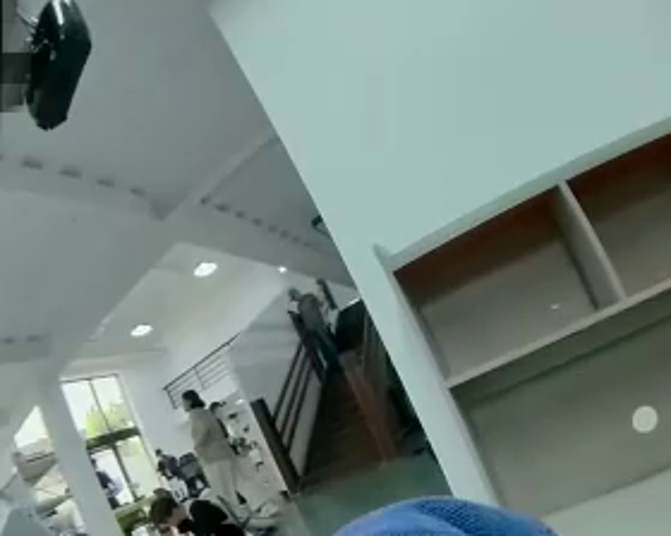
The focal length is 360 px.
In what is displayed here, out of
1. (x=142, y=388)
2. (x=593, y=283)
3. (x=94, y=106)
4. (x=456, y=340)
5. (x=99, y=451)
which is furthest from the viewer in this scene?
(x=142, y=388)

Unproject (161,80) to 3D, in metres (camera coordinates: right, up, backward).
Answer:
(-0.857, 0.994, -1.776)

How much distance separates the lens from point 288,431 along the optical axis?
3.961 m

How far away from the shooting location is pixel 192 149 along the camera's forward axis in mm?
2267

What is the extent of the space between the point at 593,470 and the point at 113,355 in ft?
14.810

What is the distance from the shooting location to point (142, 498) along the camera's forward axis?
313.7cm

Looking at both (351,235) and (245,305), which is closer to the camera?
(351,235)

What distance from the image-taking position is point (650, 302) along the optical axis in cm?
52.7

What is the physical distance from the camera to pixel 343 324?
184.36 inches

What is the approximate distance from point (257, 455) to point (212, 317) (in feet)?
5.829

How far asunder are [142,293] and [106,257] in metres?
1.111

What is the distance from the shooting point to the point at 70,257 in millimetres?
2356

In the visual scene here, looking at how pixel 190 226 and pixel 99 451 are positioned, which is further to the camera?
pixel 99 451

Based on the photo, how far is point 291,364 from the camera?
4575 millimetres

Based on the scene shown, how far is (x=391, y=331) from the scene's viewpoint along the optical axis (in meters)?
0.726

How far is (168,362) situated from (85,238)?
2294 mm

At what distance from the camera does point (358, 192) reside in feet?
2.649

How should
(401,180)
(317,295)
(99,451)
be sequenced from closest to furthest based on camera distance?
(401,180) < (99,451) < (317,295)

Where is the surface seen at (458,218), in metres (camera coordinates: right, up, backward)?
(0.234, 0.101, -0.699)

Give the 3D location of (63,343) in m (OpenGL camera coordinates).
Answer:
(-2.459, -0.523, -2.805)

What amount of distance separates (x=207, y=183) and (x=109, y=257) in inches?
38.81

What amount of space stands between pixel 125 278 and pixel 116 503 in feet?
8.140

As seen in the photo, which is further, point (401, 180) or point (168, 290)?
point (168, 290)
